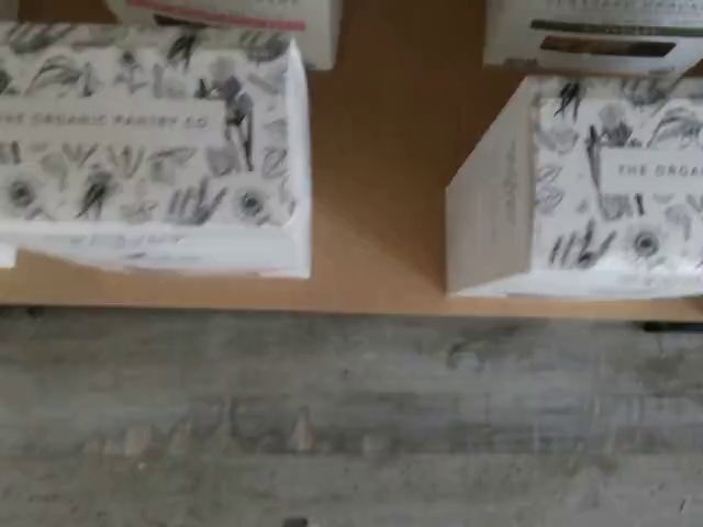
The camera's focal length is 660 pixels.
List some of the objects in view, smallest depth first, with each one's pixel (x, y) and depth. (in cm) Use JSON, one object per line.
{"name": "white box", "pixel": [183, 149], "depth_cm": 20.7}
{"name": "white box", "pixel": [587, 188], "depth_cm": 21.1}
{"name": "white box", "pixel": [605, 36], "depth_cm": 35.9}

